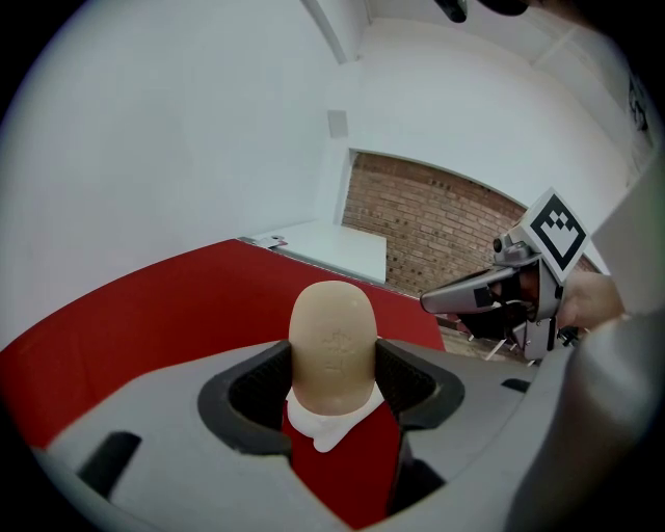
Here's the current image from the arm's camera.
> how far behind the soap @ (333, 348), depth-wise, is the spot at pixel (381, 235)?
1409 mm.
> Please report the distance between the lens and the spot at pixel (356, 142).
1127 mm.
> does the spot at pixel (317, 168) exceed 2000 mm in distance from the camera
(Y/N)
N.
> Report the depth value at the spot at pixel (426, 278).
1487 mm.
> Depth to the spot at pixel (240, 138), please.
461 mm.
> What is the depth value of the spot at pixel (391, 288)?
501 mm.
